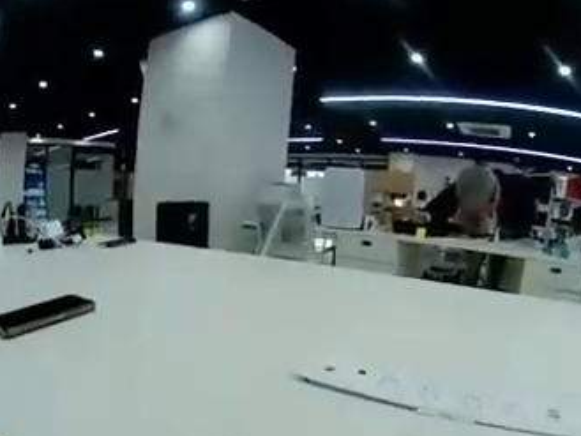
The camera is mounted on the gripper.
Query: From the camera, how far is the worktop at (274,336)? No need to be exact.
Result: about 46 centimetres
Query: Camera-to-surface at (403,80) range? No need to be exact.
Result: about 444 centimetres
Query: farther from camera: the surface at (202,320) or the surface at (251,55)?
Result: the surface at (251,55)
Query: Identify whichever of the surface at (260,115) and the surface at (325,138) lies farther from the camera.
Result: the surface at (325,138)
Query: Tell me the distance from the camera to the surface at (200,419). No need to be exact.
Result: about 26 centimetres
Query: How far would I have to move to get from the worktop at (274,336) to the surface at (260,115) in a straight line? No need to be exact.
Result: about 295 centimetres
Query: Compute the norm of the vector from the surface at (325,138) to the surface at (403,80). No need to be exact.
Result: about 138 centimetres
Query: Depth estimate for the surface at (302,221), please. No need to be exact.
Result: about 263 centimetres
